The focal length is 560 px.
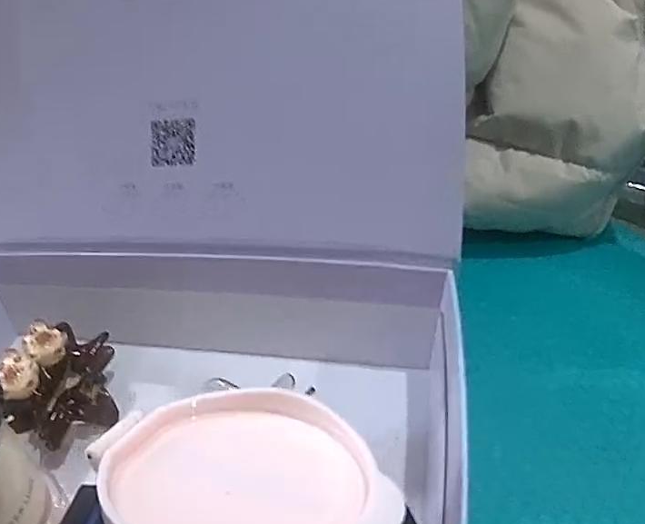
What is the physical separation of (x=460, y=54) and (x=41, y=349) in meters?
0.20

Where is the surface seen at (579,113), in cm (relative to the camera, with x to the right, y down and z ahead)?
(13.7, -8.1, 26.7)

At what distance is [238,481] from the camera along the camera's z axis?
103 mm

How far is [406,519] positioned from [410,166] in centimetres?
13.2

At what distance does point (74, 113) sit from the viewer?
0.21 meters

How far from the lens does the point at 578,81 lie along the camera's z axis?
267mm

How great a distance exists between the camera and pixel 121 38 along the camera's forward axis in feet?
0.68

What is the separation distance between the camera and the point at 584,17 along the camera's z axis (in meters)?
0.27

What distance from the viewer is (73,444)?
8.08 inches

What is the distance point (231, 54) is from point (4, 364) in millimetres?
150

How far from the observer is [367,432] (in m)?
0.21

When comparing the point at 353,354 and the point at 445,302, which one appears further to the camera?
the point at 353,354

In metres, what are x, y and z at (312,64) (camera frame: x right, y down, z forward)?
(-0.002, -0.074, 0.199)

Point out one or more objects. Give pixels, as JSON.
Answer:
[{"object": "box", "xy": [435, 449]}]

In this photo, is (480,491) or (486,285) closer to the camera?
(480,491)

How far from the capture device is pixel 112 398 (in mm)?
217

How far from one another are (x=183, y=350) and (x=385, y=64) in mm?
153

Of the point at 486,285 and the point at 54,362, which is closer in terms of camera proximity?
the point at 54,362
